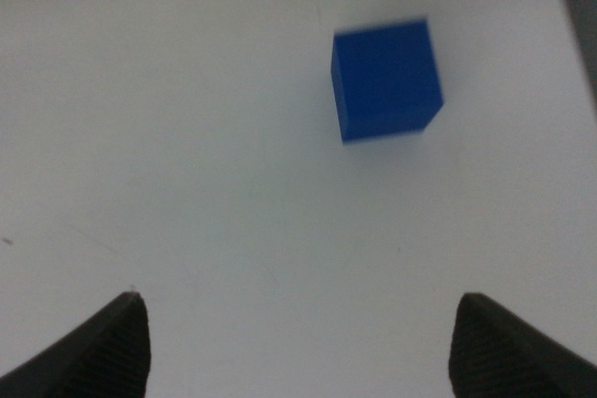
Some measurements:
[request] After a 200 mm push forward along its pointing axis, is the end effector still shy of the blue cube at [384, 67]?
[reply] No
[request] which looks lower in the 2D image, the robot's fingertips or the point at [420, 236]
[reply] The robot's fingertips
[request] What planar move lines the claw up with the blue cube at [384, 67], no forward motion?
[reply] Right: 52 mm; up: 47 mm
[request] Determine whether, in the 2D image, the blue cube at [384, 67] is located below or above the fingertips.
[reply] Above
